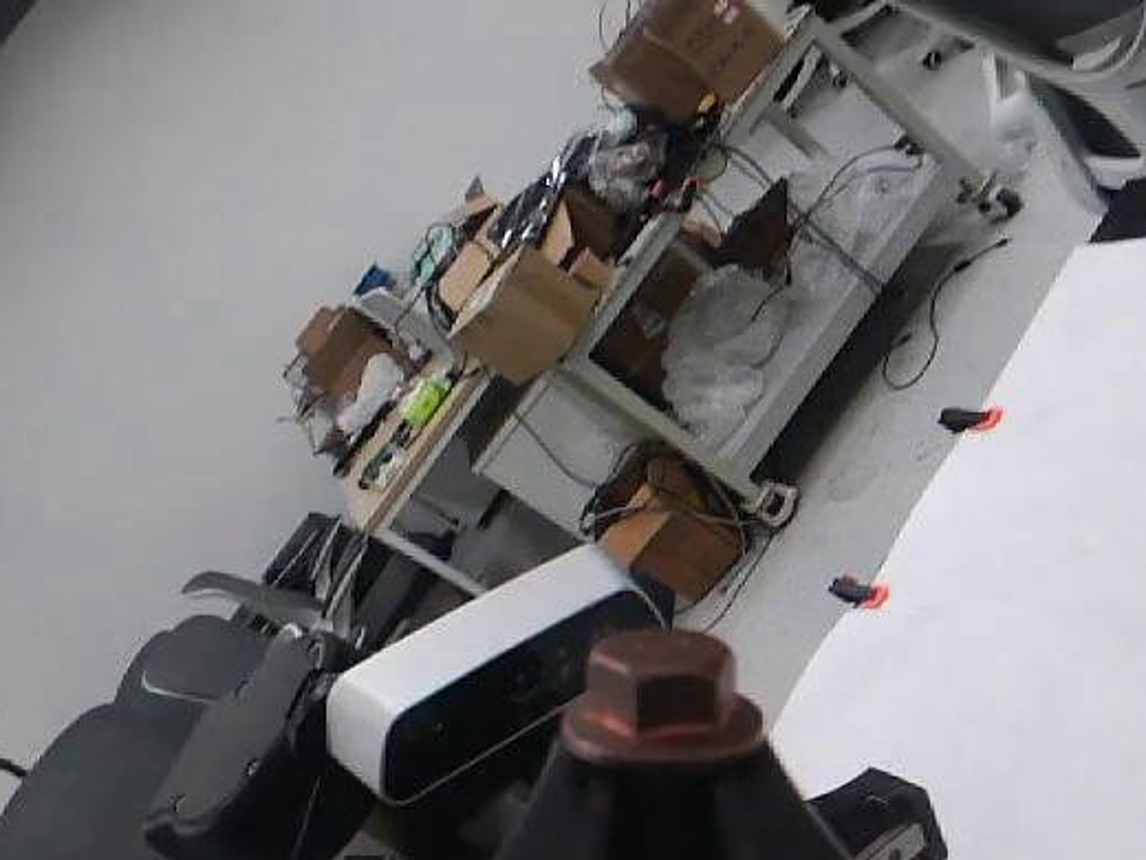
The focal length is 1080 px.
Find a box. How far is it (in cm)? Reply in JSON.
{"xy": [527, 314], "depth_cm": 240.6}
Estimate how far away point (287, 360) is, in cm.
407.5
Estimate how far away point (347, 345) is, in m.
3.913
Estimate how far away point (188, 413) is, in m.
4.020
